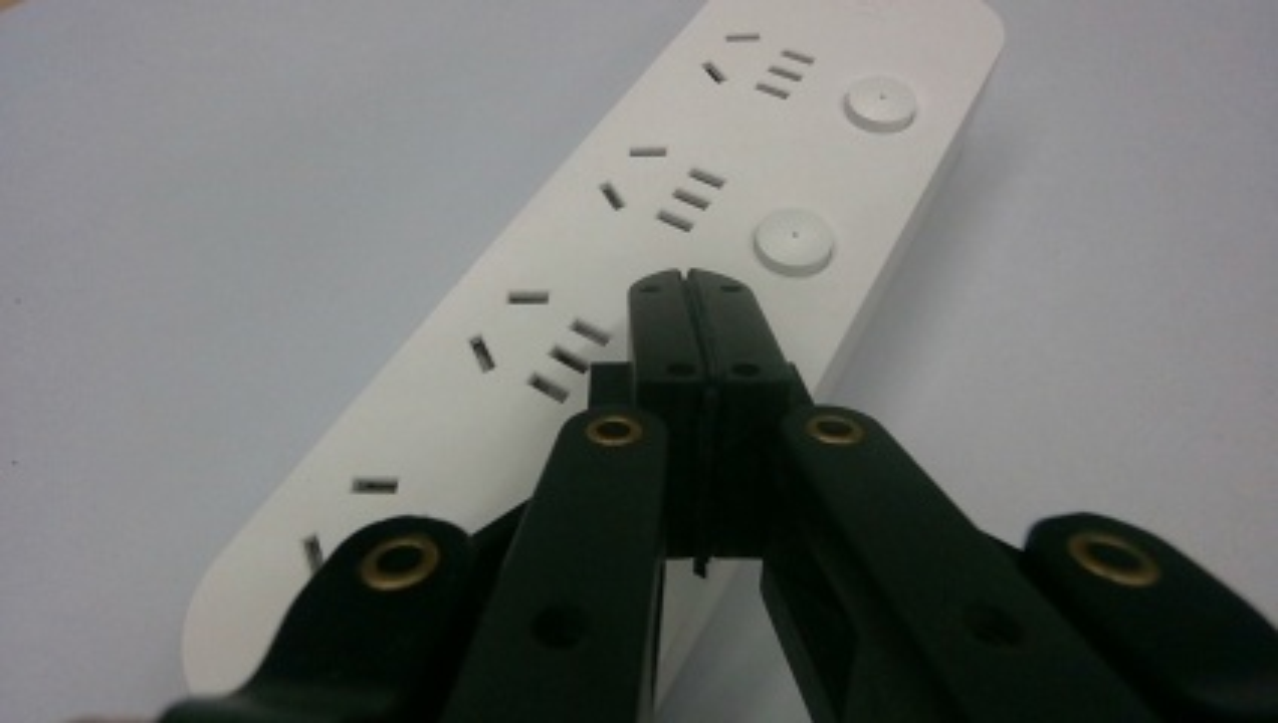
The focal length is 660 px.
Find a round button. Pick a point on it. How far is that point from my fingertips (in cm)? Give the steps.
Where the fingertips would meet: at (697, 373), depth ~ 11.2 cm
Round button: at (791, 245), depth ~ 12.1 cm
Ahead = object depth - fingertip depth = 12.1 - 11.2 = 0.9 cm
Right of the fingertips ~ 1.8 cm
Down from the fingertips ~ -2.3 cm
Total distance = sqrt(ahead**2 + right**2 + down**2) = sqrt(0.9**2 + 1.8**2 + (-2.3)**2) = 3.1 cm
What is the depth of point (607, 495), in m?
0.066
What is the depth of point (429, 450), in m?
0.109
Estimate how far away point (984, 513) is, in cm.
12.8
